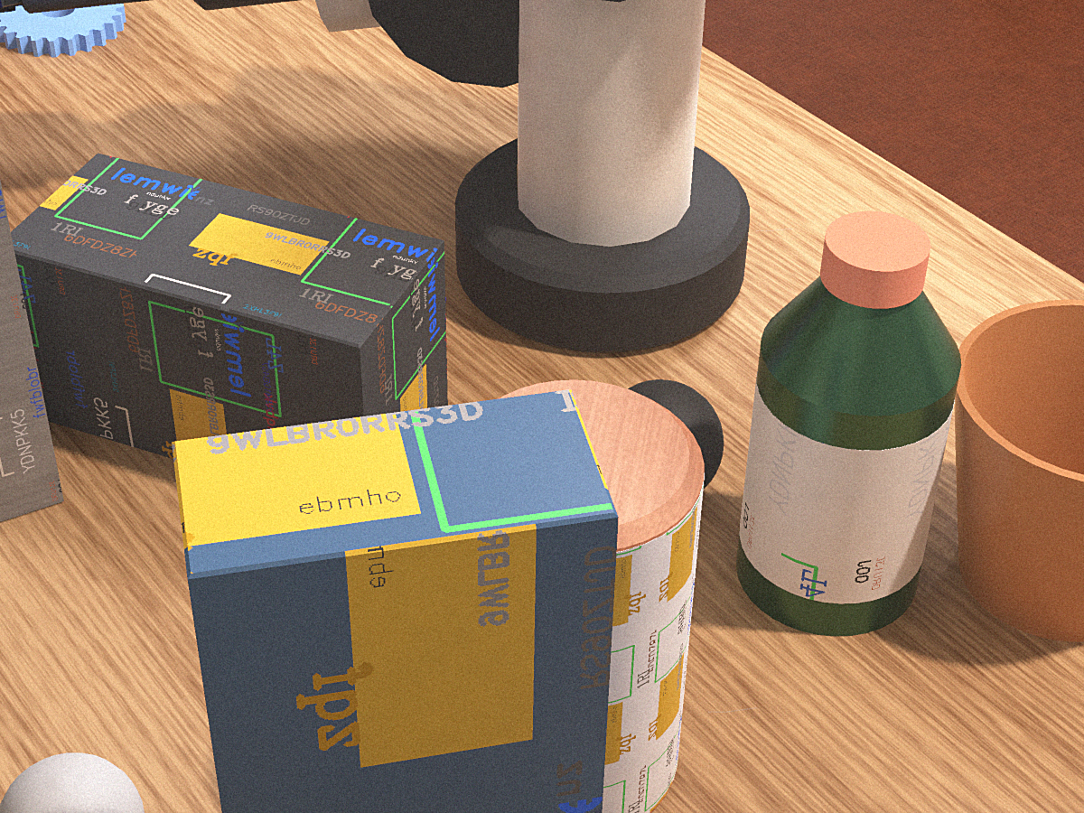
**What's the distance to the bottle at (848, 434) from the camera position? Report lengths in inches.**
21.8in

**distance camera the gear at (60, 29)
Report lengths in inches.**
34.7in

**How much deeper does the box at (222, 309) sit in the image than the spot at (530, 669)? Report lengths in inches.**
7.4in

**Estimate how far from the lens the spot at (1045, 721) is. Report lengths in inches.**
22.9in

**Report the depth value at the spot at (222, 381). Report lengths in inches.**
24.9in

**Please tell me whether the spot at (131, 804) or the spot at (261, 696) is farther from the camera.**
The spot at (131, 804)

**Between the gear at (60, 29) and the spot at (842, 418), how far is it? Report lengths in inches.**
19.2in

